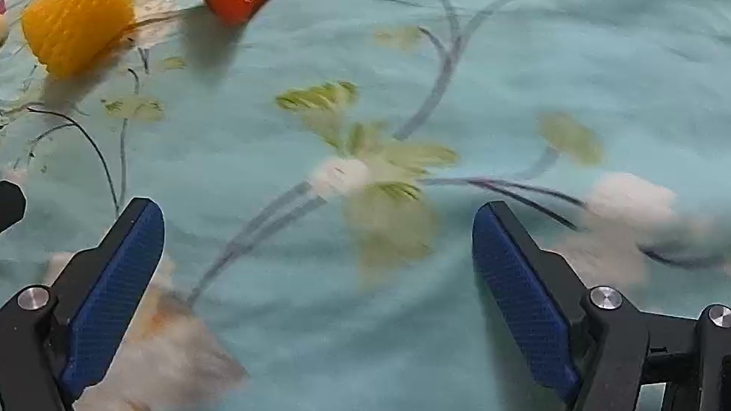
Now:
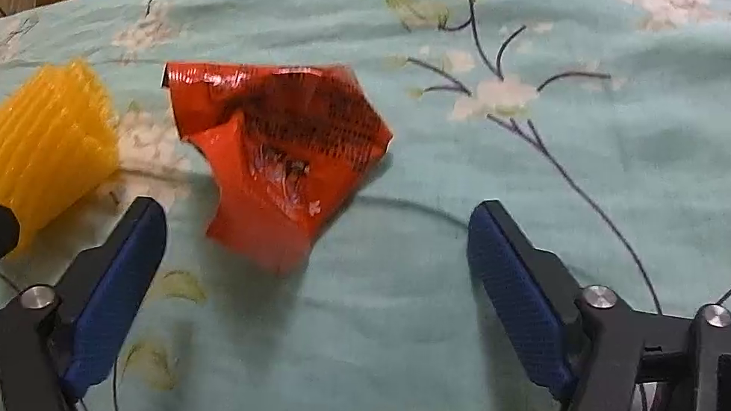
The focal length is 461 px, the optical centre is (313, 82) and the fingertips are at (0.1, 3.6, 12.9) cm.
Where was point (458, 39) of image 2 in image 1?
out of view
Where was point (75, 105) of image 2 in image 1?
out of view
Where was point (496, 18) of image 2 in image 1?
out of view
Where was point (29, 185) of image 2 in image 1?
[84, 31]
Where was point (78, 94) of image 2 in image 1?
out of view
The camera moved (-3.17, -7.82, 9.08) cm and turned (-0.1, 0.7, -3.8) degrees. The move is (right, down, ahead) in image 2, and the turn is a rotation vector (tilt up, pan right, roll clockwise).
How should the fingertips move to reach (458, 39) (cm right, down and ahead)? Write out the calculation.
In image 1: out of view, so can't triangulate
Depth by eye ≈ 15.5 cm
Right of the camera = (x - centre x) · depth / focal length = (458 - 313) · 15.5 / 461 = 4.9 cm
Down from the camera = (y - centre y) · depth / focal length = (39 - 82) · 15.5 / 461 = -1.4 cm
Offset = (right, down, depth) - fingertips = (4.9, -1.4, 15.5) - (0.1, 3.6, 12.9) = (4.8, -5.0, 2.6) cm
Between the fingers? no
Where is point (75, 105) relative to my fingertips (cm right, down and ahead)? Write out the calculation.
In image 1: out of view, so can't triangulate
Depth by eye ≈ 14.9 cm
Right of the camera ≈ -8.5 cm
Down from the camera ≈ 0.8 cm
Offset = (right, down, depth) - fingertips = (-8.5, 0.8, 14.9) - (0.1, 3.6, 12.9) = (-8.6, -2.8, 2.0) cm
Between the fingers? no
